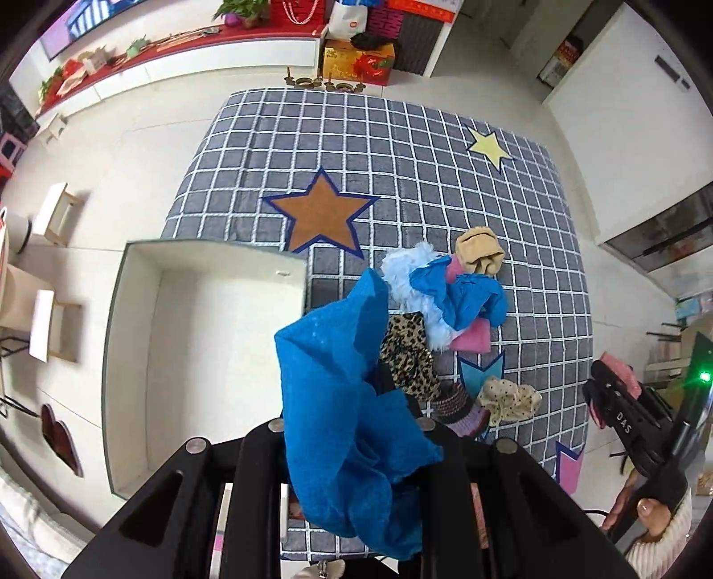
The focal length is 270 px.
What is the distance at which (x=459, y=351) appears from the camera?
0.350 meters

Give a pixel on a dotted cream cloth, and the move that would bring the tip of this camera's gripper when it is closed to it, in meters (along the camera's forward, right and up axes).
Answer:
[508,397], offset (0.163, 0.203, -0.084)

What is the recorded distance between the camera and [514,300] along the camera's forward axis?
37.7 cm

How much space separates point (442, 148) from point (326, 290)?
0.342 m

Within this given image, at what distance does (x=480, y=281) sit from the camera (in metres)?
0.318

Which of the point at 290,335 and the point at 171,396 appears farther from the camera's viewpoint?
the point at 171,396

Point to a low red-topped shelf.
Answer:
(187, 45)

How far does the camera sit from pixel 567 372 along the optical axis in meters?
0.364

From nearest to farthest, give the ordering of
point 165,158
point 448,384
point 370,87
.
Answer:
point 448,384
point 165,158
point 370,87

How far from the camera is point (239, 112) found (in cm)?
37.6

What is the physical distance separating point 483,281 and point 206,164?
1.441 ft

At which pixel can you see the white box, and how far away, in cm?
(134, 321), 24.4 cm

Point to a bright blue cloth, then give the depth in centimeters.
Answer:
[343, 392], 7.3 centimeters

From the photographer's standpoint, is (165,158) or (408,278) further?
(165,158)

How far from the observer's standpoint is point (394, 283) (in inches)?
12.93

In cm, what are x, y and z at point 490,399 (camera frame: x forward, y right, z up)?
(30.4, 18.1, -12.3)

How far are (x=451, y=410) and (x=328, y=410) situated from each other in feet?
0.878

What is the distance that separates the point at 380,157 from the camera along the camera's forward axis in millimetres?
394

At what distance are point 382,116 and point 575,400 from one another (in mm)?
640

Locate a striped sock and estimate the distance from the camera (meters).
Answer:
(459, 408), 0.286 meters

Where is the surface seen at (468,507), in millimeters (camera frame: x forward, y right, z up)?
(46, 27, -47)

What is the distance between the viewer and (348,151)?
390 mm
